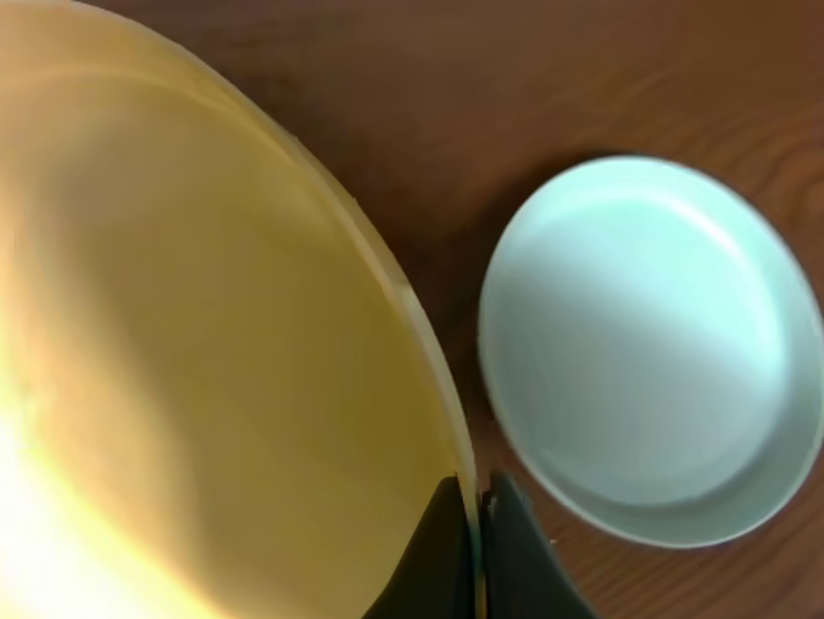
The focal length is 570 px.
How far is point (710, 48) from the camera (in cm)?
37.1
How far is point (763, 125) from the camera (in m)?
0.362
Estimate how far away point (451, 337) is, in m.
0.273
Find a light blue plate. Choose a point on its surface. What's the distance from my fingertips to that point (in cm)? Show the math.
Where the fingertips would meet: pixel (460, 522), depth ≈ 9.5 cm
Light blue plate: pixel (660, 351), depth ≈ 28.9 cm
Ahead = object depth - fingertip depth = 28.9 - 9.5 = 19.4 cm
Right of the fingertips ≈ 10.1 cm
Down from the fingertips ≈ -1.5 cm
Distance = √(ahead² + right² + down²) = √(19.4² + 10.1² + (-1.5)²) = 21.9 cm
